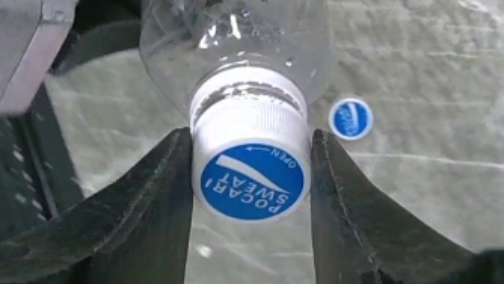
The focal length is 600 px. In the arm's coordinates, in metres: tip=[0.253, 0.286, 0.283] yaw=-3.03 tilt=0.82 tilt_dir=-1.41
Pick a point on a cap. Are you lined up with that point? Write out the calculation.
Cap: pixel (249, 112)
Going straight down, the gripper lands at: (251, 145)
Error right in the image ~ 0.001 m
Error up in the image ~ 0.010 m
Image right, in the arm's axes = (cos(yaw), sin(yaw)) = (cos(-3.03), sin(-3.03)) = (-0.994, -0.111)
Image up, in the arm's axes = (-sin(yaw), cos(yaw)) = (0.111, -0.994)
Move = error right * image right + error up * image up = 0.001 * (-0.994, -0.111) + 0.010 * (0.111, -0.994) = (0.000, -0.010) m
Goal = tip + move = (0.253, 0.286) + (0.000, -0.010) = (0.253, 0.276) m
Length of the move = sqrt(0.000**2 + (-0.010)**2) = 0.010 m
Lined up (within 0.02 m)? 0.010 < 0.02, so yes
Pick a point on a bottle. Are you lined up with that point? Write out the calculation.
Bottle: pixel (236, 37)
Going straight down, the gripper lands at: (251, 145)
Error right in the image ~ -0.007 m
Error up in the image ~ 0.027 m
Image right, in the arm's axes = (cos(yaw), sin(yaw)) = (cos(-3.03), sin(-3.03)) = (-0.994, -0.111)
Image up, in the arm's axes = (-sin(yaw), cos(yaw)) = (0.111, -0.994)
Move = error right * image right + error up * image up = -0.007 * (-0.994, -0.111) + 0.027 * (0.111, -0.994) = (0.010, -0.026) m
Goal = tip + move = (0.253, 0.286) + (0.010, -0.026) = (0.263, 0.260) m
Length of the move = sqrt(0.010**2 + (-0.026)**2) = 0.028 m
Lined up (within 0.02 m)? 0.028 >= 0.02, so no
